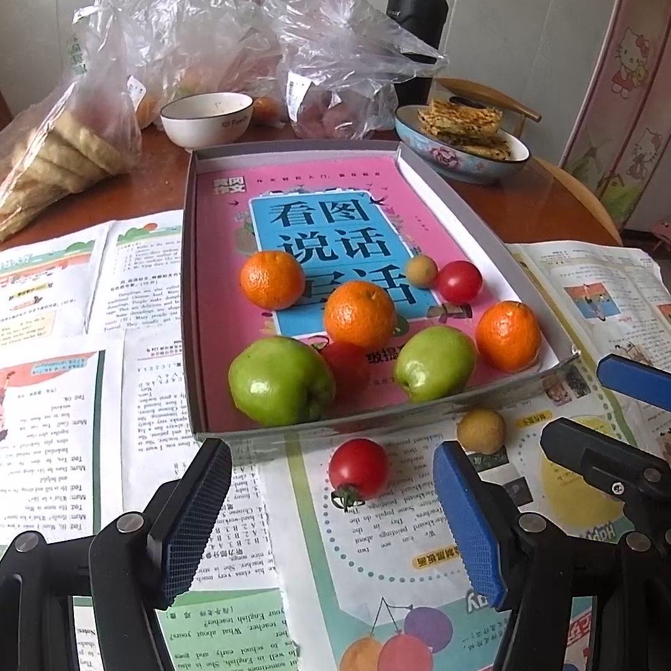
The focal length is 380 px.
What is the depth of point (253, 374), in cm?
16.1
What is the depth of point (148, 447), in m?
0.184
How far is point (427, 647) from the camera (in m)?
0.134
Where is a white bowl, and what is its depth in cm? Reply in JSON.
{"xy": [207, 119], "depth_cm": 34.6}
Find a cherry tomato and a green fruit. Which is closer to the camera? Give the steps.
Cherry tomato: pixel (459, 282), depth ≈ 24.6 cm
Green fruit: pixel (279, 380), depth ≈ 16.0 cm
Comparison: 16.0 < 24.6
Answer: green fruit
